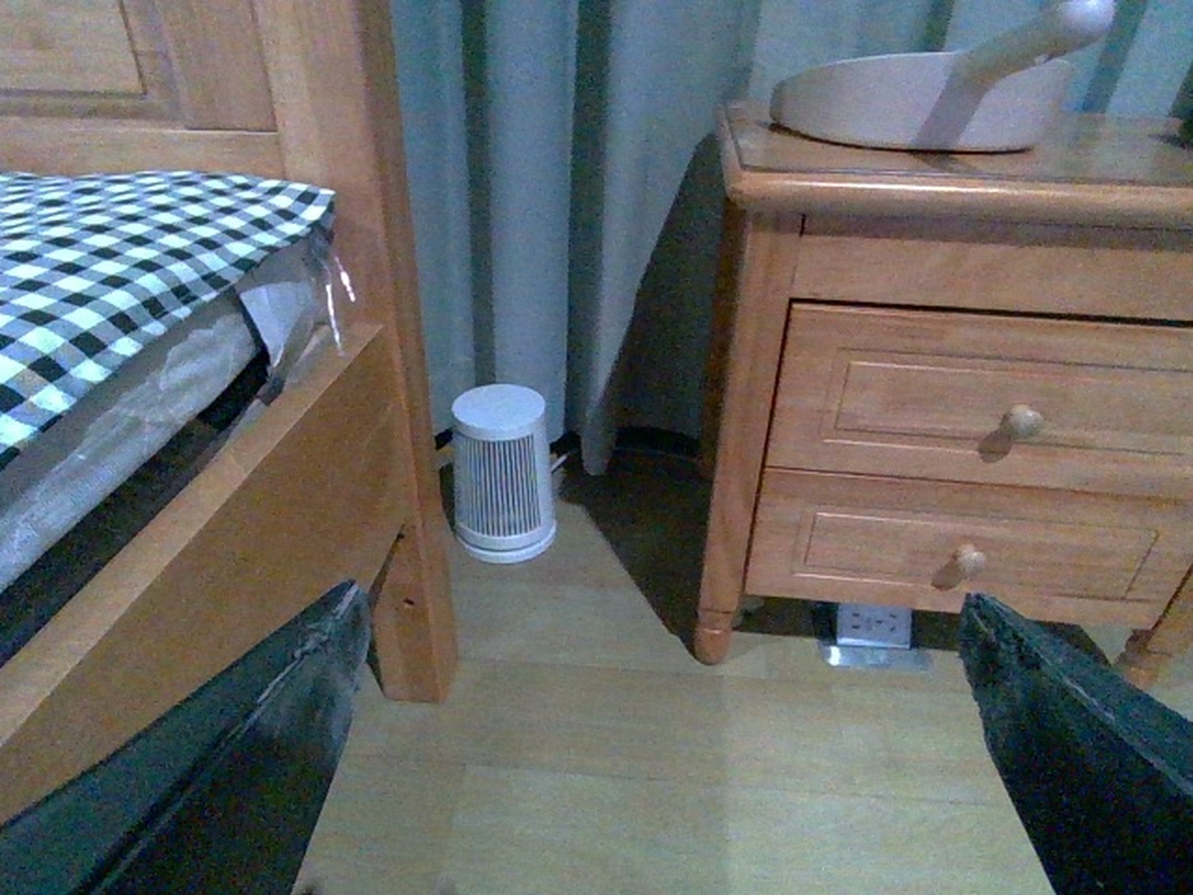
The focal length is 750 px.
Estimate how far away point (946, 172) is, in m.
0.50
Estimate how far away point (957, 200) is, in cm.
47.7
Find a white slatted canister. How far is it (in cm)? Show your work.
Pixel: (500, 476)
Endpoints: (497, 384), (508, 562)
Size in the image = √((508 − 497)² + (562 − 384)²) = 178 px
Physical size ≈ 22.1 cm
Depth = focal length × physical size / size in the image = 750 × 22.1 / 178 = 93.1 cm
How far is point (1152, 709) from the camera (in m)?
0.08
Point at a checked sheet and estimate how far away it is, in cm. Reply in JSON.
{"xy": [131, 261], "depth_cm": 32.1}
